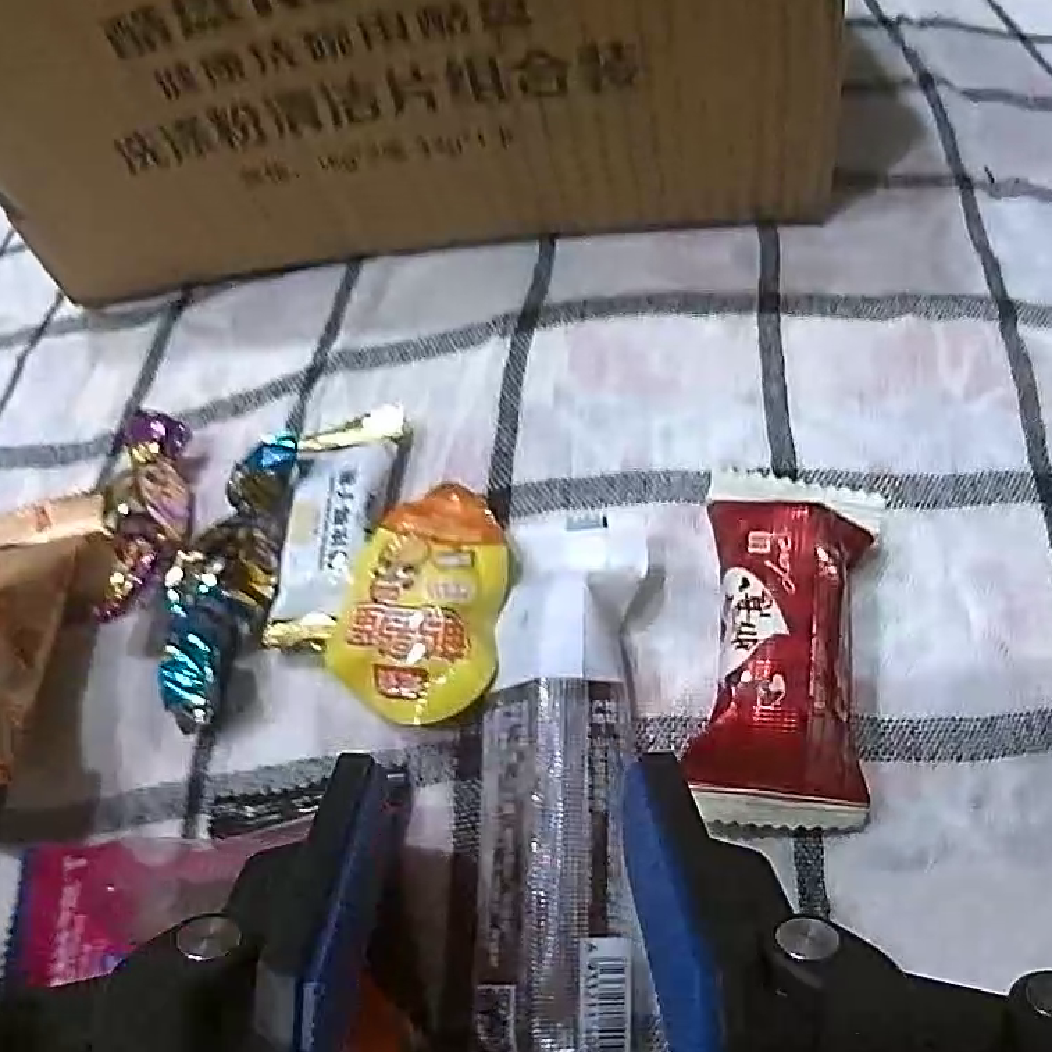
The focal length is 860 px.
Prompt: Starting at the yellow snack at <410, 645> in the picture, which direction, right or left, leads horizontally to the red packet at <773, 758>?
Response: Right

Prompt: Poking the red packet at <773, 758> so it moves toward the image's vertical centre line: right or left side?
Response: Right

